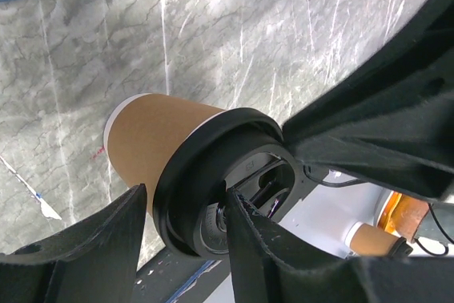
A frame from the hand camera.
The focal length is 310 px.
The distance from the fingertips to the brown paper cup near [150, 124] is 46 mm.
